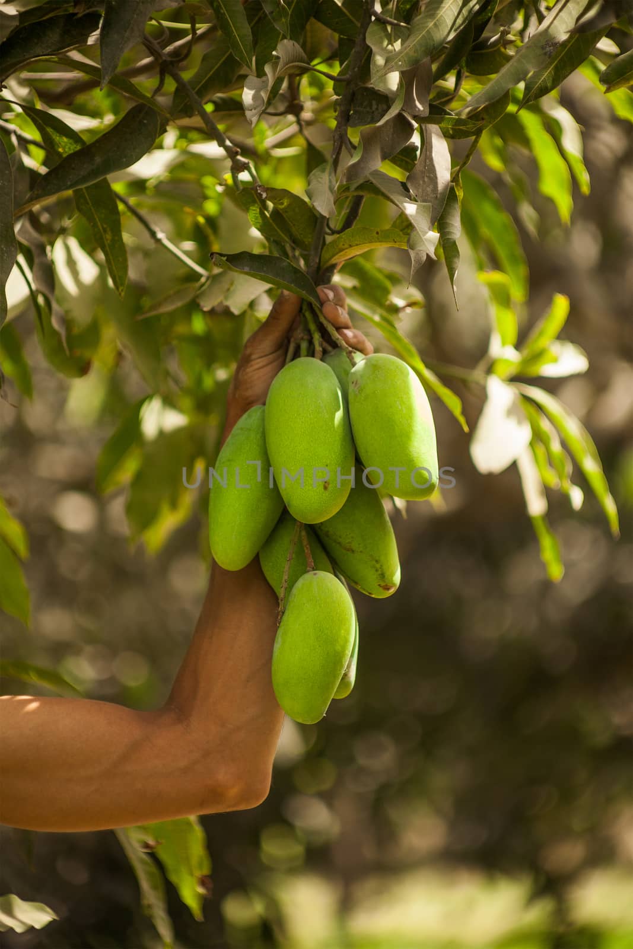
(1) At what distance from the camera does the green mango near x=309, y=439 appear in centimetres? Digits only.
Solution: 102.0
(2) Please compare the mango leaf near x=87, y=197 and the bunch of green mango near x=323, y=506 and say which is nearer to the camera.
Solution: bunch of green mango
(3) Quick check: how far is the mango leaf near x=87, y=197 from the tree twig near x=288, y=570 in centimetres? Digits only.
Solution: 36.8
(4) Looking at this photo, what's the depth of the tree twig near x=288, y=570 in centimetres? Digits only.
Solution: 106.4
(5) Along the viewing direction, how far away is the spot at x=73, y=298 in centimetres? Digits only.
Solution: 140.5
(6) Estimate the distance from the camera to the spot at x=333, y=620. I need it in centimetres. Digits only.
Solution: 102.9
